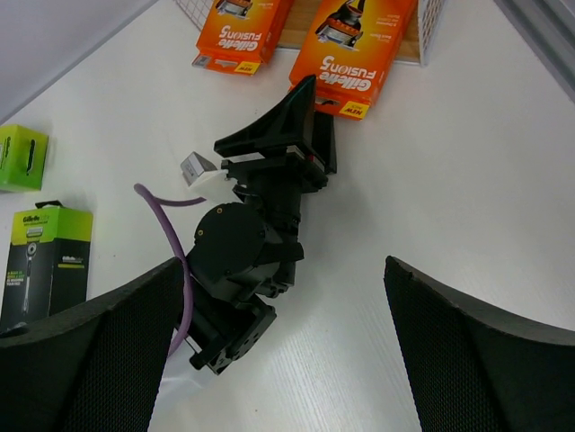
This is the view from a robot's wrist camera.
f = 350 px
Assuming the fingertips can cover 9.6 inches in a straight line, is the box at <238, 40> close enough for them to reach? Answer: no
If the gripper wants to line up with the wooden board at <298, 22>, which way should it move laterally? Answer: right
